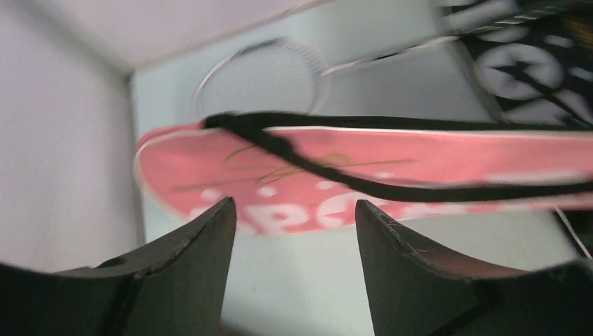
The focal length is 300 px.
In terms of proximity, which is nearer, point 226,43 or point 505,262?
point 505,262

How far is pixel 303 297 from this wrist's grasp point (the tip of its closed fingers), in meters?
0.33

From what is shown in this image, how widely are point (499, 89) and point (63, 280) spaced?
1.796 ft

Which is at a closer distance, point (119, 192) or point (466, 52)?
point (466, 52)

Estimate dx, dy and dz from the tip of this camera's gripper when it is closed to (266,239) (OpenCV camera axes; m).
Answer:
(-0.048, 0.093, 0.319)

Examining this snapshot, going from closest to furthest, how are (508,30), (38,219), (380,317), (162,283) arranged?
1. (162,283)
2. (380,317)
3. (38,219)
4. (508,30)

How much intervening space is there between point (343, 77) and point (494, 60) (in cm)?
23.6

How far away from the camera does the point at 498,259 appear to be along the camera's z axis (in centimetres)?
39.9

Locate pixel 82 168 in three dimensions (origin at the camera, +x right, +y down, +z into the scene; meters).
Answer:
(-0.350, -0.001, 0.481)

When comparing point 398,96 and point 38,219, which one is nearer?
point 38,219

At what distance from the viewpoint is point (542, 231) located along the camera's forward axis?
0.40 meters

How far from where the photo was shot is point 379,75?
0.51 meters

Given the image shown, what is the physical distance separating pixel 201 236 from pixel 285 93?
0.46 metres

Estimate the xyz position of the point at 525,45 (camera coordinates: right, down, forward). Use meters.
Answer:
(0.354, -0.192, 0.464)

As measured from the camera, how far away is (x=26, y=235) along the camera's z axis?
370mm

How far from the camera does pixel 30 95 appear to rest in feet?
1.42

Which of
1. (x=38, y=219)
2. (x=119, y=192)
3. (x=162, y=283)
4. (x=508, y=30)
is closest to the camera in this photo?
(x=162, y=283)

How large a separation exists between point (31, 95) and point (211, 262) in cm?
50.5

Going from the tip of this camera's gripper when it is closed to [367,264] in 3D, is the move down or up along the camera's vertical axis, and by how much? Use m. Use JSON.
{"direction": "down", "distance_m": 0.024}

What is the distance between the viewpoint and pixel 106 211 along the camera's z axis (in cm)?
50.1

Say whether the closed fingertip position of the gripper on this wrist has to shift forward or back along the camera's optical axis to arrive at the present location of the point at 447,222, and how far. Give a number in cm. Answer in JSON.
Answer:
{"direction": "forward", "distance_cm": 27.6}

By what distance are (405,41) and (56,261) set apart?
2.043 feet

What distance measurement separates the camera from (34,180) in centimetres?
40.0

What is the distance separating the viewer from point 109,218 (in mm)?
503

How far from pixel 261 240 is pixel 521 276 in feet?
1.47

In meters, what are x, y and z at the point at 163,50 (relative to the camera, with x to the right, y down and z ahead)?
(-0.272, -0.238, 0.599)

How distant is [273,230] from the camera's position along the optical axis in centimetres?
45.6
